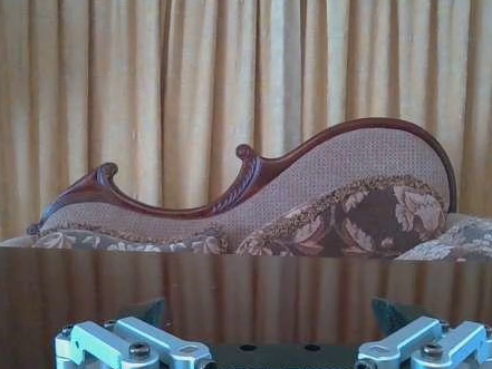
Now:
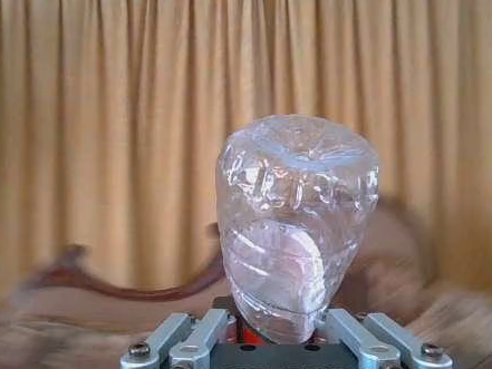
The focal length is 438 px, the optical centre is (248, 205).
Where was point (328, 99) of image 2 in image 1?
[360, 30]
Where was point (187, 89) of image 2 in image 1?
[217, 16]
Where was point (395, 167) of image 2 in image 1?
[424, 102]
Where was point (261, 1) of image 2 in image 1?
out of view
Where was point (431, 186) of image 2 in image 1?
[459, 122]
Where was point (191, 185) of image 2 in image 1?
[218, 114]
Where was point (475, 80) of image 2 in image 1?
out of view
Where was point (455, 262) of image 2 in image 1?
[478, 200]
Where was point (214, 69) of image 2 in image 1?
out of view
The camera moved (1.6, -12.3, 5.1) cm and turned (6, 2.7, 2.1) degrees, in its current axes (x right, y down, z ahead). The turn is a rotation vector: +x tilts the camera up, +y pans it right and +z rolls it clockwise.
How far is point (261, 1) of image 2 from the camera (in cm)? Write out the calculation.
Match in image 1: out of view, so can't triangulate
Depth by eye ≈ 219.9 cm
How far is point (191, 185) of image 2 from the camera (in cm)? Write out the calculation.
Match in image 1: (218, 114)
Lens distortion: small
With the camera's turn undone = (218, 114) rotated by (-6, -2.7, -2.1) degrees = (195, 162)
Parallax in y = 162 - 185 = -23 px
Pixels from centre = 162 - 205 = -43 px
Depth = (focal length × move down - pixels from centre × move ahead) / parallax = (438 × (-12.3) - (-43) × 5.1) / (-23) = (-5387.4 - (-219.3)) / (-23) = -5168.1 / (-23) = 224.7 cm
